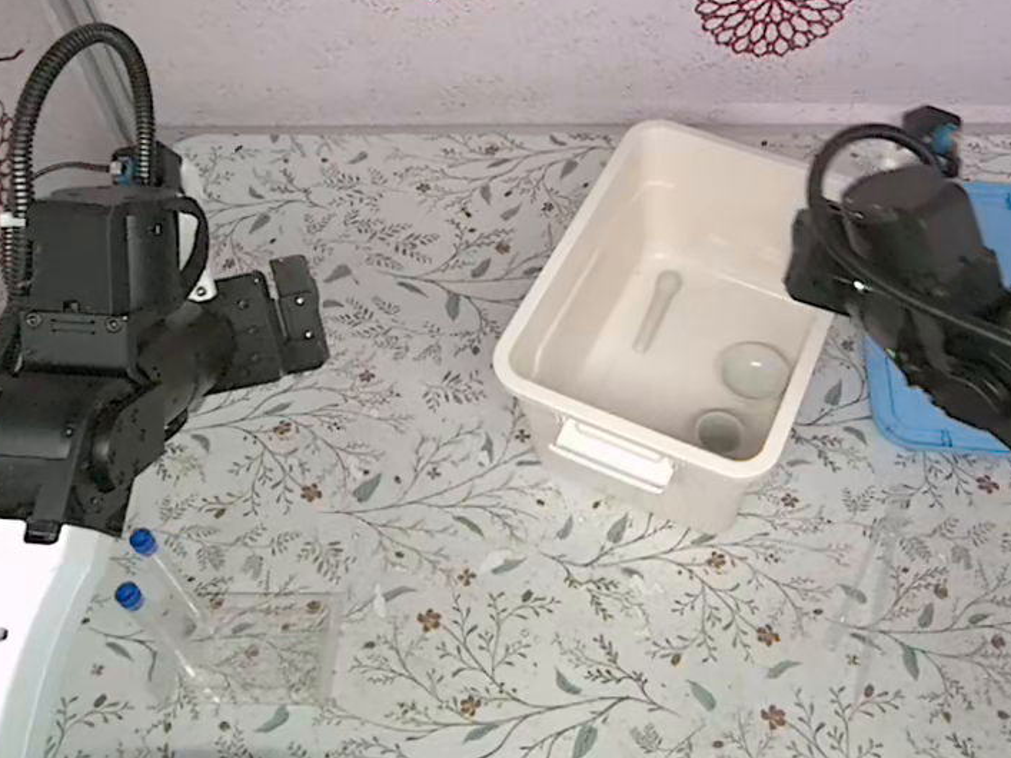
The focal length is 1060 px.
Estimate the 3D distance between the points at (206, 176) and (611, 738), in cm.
74.5
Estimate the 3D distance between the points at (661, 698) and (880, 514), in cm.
25.4
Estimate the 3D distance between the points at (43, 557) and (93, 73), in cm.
88.7
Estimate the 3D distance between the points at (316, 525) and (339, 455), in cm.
6.8
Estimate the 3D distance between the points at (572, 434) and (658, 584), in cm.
17.2
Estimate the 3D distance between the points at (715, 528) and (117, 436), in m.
0.59
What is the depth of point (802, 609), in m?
0.89
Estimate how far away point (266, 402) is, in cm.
101.8
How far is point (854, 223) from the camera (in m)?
0.59
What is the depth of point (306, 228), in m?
1.15
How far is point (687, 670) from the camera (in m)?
0.86
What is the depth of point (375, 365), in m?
1.05
